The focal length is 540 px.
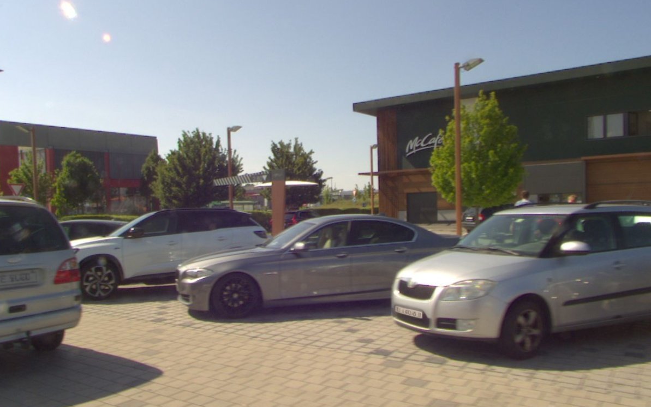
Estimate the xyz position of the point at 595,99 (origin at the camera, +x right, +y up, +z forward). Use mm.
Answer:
(16709, 6190, 35937)

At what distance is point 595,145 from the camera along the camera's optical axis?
118ft

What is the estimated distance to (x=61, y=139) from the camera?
209ft

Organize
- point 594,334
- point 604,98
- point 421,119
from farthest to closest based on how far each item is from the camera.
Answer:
1. point 421,119
2. point 604,98
3. point 594,334

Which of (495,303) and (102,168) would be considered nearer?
(495,303)

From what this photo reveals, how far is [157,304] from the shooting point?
897cm

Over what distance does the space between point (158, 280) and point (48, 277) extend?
4855 mm

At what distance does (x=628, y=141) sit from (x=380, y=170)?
53.8ft

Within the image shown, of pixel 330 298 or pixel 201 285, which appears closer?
pixel 201 285

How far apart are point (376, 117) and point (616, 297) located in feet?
126

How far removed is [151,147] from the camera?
76.1 m

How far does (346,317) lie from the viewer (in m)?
7.79

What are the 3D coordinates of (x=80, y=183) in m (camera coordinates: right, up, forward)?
(-26.62, 2.09, 55.73)

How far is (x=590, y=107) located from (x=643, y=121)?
5002 millimetres

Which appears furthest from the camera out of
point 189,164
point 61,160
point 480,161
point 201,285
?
point 61,160

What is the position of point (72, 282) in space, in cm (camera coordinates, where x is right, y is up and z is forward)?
(-271, -81, 545)

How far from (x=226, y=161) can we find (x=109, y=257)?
23894mm

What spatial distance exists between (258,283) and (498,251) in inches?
140

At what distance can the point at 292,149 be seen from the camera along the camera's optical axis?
135ft

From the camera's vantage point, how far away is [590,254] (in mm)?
5715

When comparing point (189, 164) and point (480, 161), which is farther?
point (189, 164)

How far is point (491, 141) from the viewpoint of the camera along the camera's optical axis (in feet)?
60.1

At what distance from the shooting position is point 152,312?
323 inches
